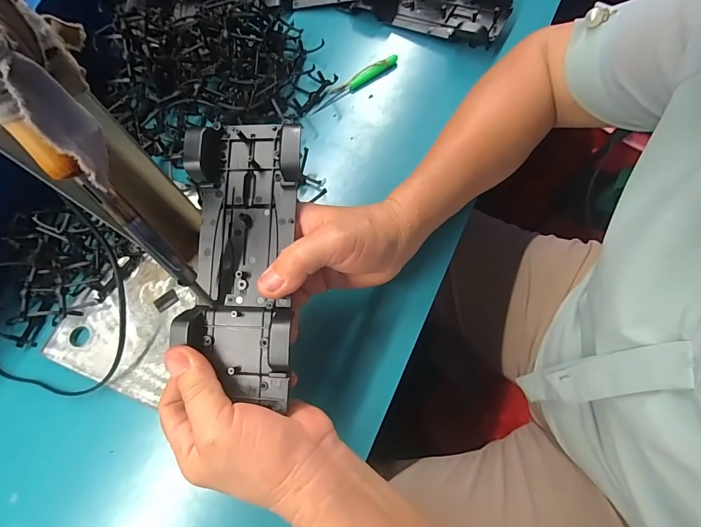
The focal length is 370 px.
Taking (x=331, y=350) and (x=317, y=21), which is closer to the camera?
(x=331, y=350)

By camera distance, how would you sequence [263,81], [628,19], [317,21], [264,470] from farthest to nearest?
[317,21], [263,81], [628,19], [264,470]

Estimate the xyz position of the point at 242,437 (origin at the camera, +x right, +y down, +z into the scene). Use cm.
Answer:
(-6.0, 9.5, 20.5)

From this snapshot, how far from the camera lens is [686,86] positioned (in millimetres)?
215

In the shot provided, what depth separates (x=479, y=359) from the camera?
0.553 meters

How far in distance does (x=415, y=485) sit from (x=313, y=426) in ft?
0.430

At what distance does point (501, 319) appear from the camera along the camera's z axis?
0.545 m

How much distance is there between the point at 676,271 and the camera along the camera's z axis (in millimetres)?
220

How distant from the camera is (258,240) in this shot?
10.10 inches

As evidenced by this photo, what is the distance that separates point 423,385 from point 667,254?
388 millimetres

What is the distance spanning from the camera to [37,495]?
483 millimetres

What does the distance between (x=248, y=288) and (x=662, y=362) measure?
259mm

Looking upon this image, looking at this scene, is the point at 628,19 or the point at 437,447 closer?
the point at 628,19

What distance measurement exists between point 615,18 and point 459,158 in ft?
0.453

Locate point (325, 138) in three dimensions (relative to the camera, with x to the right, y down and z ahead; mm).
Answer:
(-27, -132, 397)

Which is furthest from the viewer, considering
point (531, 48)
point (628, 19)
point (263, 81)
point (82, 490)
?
point (82, 490)

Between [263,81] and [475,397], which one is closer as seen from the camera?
[263,81]

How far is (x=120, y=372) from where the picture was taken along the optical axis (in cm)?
31.8

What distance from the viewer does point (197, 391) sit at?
21.8 centimetres

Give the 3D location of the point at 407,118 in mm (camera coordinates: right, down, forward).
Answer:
(62, -158, 406)

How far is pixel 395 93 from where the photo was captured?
0.414 meters

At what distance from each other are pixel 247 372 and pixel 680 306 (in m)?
0.264

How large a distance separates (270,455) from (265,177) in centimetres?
17.6
